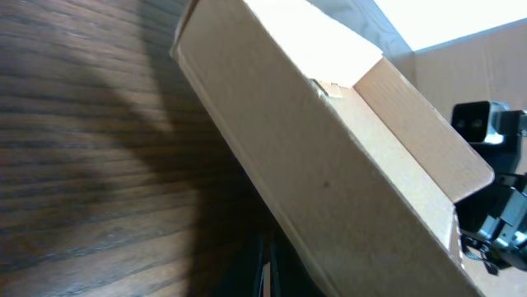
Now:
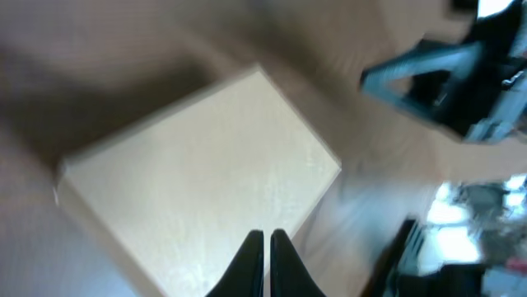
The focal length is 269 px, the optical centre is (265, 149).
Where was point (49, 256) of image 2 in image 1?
out of view
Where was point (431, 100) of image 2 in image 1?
moved
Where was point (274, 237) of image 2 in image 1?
on the gripper
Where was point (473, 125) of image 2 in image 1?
moved
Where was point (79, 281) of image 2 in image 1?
out of view
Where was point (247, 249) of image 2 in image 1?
on the gripper
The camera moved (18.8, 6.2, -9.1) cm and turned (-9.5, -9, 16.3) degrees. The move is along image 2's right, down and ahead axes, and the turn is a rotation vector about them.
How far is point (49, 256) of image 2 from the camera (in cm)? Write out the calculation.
Same point in image 1: out of view, so can't triangulate
Depth: about 21.7 cm
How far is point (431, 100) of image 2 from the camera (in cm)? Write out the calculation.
Same point in image 1: it moved, so can't triangulate
Depth: about 21.9 cm
